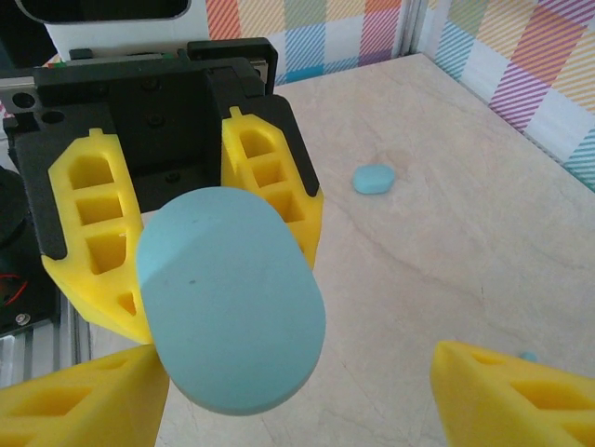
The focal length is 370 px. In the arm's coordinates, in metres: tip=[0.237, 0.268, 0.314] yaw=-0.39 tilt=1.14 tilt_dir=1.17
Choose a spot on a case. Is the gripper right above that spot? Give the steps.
Case: at (233, 298)
Going straight down, the gripper lands at: (299, 362)
Error right in the picture ≈ -0.015 m
Error up in the picture ≈ 0.009 m
Picture right, in the arm's axes = (cos(yaw), sin(yaw)) = (cos(-0.39), sin(-0.39)) = (0.925, -0.380)
Picture up, in the arm's axes = (-sin(yaw), cos(yaw)) = (0.380, 0.925)
Move = error right × picture right + error up × picture up = -0.015 × (0.925, -0.380) + 0.009 × (0.380, 0.925) = (-0.010, 0.014) m
Goal = tip + move = (0.237, 0.268) + (-0.010, 0.014) = (0.227, 0.282) m
Distance to move = √((-0.010)² + 0.014²) = 0.017 m
Lined up (within 0.02 m)? 0.017 < 0.02, so yes
